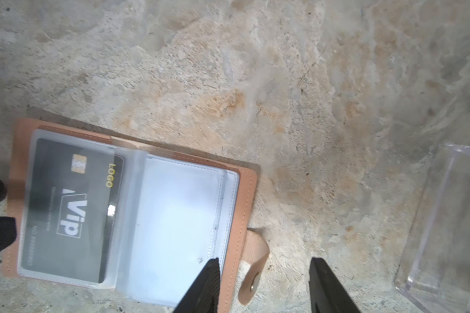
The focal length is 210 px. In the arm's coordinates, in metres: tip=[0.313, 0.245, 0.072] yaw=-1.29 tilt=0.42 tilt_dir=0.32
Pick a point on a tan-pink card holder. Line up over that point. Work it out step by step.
Tan-pink card holder: at (249, 195)
Spot straight below the gripper: (263, 222)
Offset right in the picture ≈ -0.010 m
Offset up in the picture ≈ 0.019 m
Picture right, in the arm's axes = (cos(yaw), sin(yaw)) = (cos(-1.29), sin(-1.29)) = (0.277, -0.961)
Picture up, in the arm's axes = (-sin(yaw), cos(yaw)) = (0.961, 0.277)
Move = offset right * picture right + offset up * picture up = -0.010 * (0.277, -0.961) + 0.019 * (0.961, 0.277) = (0.015, 0.015) m
Target = tip + move = (0.313, 0.245) + (0.015, 0.015) = (0.328, 0.260) m
Length of the move = sqrt(0.015^2 + 0.015^2) = 0.021 m
Lined up to begin with (within 0.02 m)? 0.021 >= 0.02, so no
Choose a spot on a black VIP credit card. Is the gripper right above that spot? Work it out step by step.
Black VIP credit card: at (71, 208)
Spot straight below the gripper: (263, 222)
Offset right in the picture ≈ -0.134 m
Offset up in the picture ≈ 0.013 m
Picture right, in the arm's axes = (cos(yaw), sin(yaw)) = (cos(-1.29), sin(-1.29)) = (0.277, -0.961)
Picture up, in the arm's axes = (-sin(yaw), cos(yaw)) = (0.961, 0.277)
Move = offset right * picture right + offset up * picture up = -0.134 * (0.277, -0.961) + 0.013 * (0.961, 0.277) = (-0.025, 0.132) m
Target = tip + move = (0.313, 0.245) + (-0.025, 0.132) = (0.288, 0.377) m
Length of the move = sqrt((-0.025)^2 + 0.132^2) = 0.134 m
Lined up (within 0.02 m)? 0.134 >= 0.02, so no
